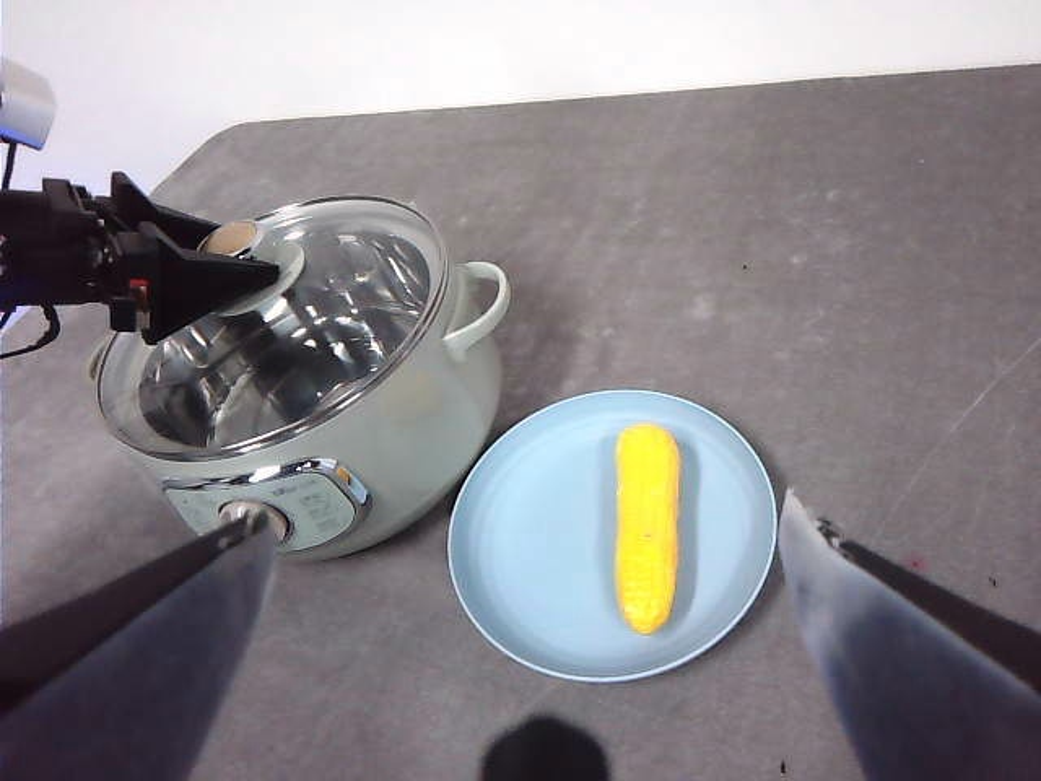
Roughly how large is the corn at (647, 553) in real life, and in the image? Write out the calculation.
True size ~ 12.8 cm
Edge pixels: (647, 423), (647, 633)
Size in the image = 633 - 423 = 210 px
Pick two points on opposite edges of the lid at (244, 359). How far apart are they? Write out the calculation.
True size ~ 22.6 cm
Edge pixels: (152, 452), (399, 205)
Size in the image = sqrt((399 - 152)**2 + (452 - 205)**2) = 349 px
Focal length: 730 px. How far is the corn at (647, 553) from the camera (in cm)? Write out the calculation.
Distance from the camera = focal length * true size / size in the image = 730 * 12.8 / 210 = 44.5 cm
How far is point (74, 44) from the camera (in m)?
0.987
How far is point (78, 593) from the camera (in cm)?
53.7
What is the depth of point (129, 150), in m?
1.107
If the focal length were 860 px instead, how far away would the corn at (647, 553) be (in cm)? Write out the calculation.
Distance from the camera = focal length * true size / size in the image = 860 * 12.8 / 210 = 52.4 cm
